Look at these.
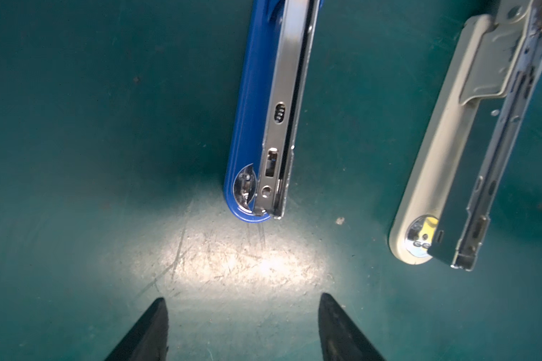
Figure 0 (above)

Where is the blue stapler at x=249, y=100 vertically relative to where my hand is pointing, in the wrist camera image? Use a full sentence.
In the end effector frame, the vertical misalignment between the approach axis and the blue stapler at x=249, y=100 is 0.06 meters up.
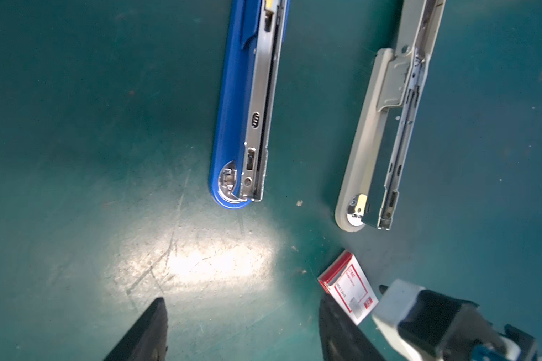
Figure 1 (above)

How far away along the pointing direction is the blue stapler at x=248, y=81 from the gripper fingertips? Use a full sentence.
In the pointing direction, the distance still to close between the jaws and the blue stapler at x=248, y=81 is 0.10 meters.
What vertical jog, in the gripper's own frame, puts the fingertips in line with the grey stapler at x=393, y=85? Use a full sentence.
In gripper coordinates, the vertical delta from the gripper's pointing axis to the grey stapler at x=393, y=85 is 0.05 meters up.
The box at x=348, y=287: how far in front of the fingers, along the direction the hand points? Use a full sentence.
The forward distance from the fingertips along the gripper's axis to the box at x=348, y=287 is 0.09 meters.
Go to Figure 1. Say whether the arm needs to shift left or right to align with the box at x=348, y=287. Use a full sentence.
To bring the tool in line with the box at x=348, y=287, nudge it right.
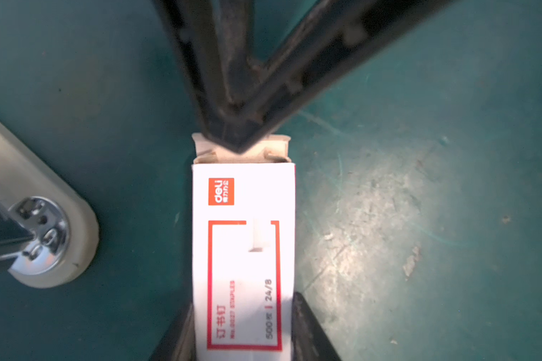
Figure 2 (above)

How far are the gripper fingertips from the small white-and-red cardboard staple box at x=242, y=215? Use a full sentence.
The separation between the fingertips and the small white-and-red cardboard staple box at x=242, y=215 measures 0.03 meters.
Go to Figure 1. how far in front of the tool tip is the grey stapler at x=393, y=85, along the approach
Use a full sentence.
The forward offset of the grey stapler at x=393, y=85 from the gripper's fingertips along the tool axis is 0.14 meters.
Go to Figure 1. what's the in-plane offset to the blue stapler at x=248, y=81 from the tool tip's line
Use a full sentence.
To center the blue stapler at x=248, y=81 on the tool axis, the gripper moves 0.01 meters to the right and 0.06 meters up.
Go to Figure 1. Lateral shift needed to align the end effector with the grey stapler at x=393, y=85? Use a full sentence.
Taken left-right from the claw, the grey stapler at x=393, y=85 is located 0.13 meters to the right.
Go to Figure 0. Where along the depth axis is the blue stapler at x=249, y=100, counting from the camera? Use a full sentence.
The image puts the blue stapler at x=249, y=100 at a depth of 0.13 meters.
